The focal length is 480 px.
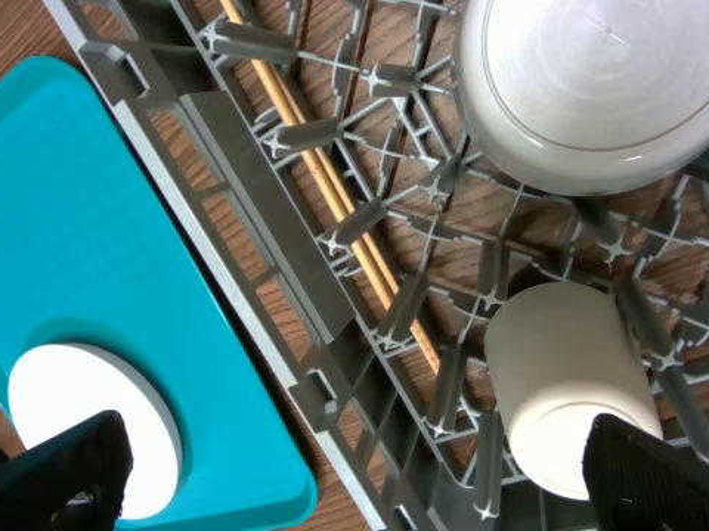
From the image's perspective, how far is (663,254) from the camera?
257 mm

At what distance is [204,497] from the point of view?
1.454ft

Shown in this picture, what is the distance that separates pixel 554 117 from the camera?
0.167 m

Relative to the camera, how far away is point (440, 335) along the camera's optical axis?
0.309 meters

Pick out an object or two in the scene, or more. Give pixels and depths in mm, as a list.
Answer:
- bowl [618, 80]: 157 mm
- rack [359, 487]: 252 mm

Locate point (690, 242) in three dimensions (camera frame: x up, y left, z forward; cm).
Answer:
(1.2, -17.0, 24.1)

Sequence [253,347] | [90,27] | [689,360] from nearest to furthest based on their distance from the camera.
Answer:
[90,27], [689,360], [253,347]

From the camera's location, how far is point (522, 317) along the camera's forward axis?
0.741 feet

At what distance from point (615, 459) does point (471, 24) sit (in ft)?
0.491

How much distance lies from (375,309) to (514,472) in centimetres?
14.4

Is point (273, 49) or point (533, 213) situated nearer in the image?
point (273, 49)

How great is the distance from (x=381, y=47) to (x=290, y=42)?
0.051 m

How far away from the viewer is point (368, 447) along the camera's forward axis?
0.277 meters

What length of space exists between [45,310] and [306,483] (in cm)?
27.8

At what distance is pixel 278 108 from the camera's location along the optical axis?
26.7cm

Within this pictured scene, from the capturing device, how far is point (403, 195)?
281 millimetres

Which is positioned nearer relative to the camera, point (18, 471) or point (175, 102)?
point (18, 471)

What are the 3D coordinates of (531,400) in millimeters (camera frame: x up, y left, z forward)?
(-53, -70, 189)
